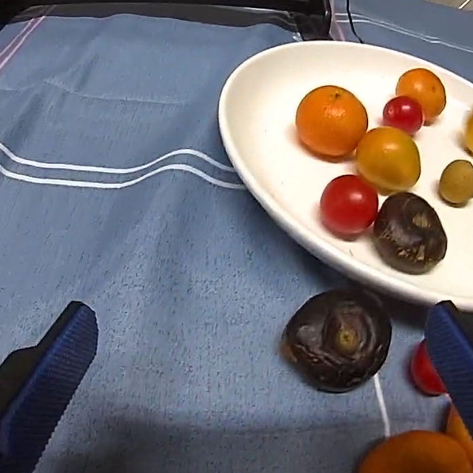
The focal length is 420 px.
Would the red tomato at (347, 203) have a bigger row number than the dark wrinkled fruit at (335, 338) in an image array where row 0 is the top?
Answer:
No
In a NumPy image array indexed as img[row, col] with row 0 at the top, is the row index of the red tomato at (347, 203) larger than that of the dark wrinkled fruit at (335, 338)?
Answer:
No
